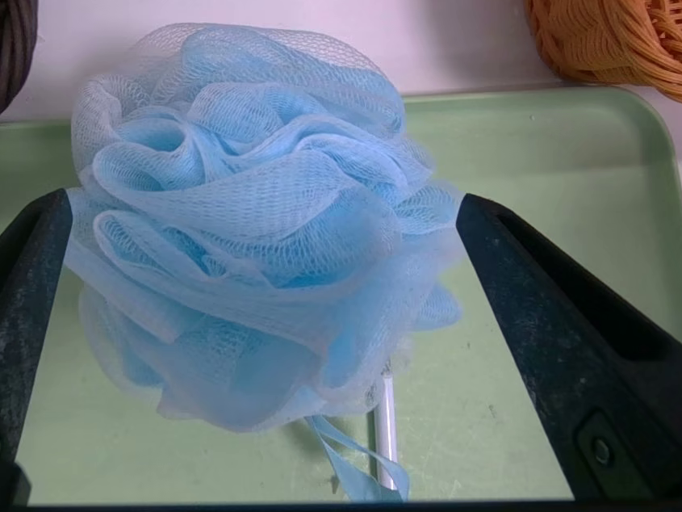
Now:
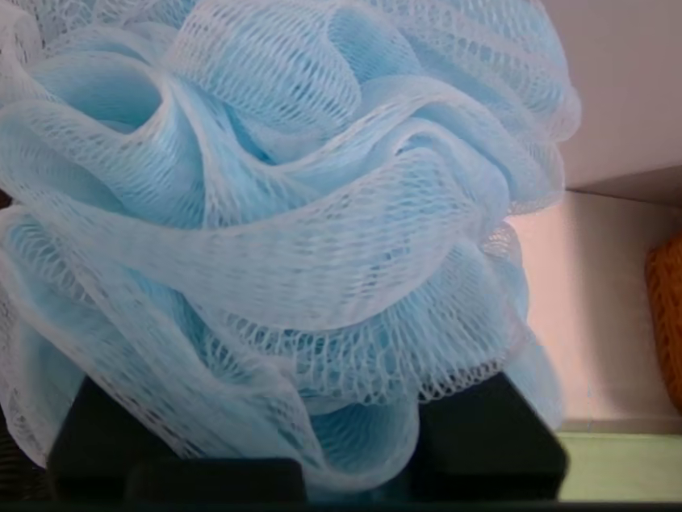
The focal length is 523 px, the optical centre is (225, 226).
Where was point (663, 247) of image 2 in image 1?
out of view
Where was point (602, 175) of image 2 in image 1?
out of view
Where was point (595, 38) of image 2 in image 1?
out of view
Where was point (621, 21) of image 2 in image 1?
out of view
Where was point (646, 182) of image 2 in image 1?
out of view
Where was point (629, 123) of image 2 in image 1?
out of view
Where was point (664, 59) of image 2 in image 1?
out of view
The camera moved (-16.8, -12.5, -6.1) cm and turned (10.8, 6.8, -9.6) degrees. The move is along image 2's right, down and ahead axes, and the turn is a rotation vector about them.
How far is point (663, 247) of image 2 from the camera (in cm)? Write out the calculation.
Same point in image 1: out of view, so can't triangulate
Depth by eye ≈ 37.1 cm
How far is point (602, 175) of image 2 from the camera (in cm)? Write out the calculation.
Same point in image 1: out of view, so can't triangulate
Depth by eye ≈ 37.1 cm
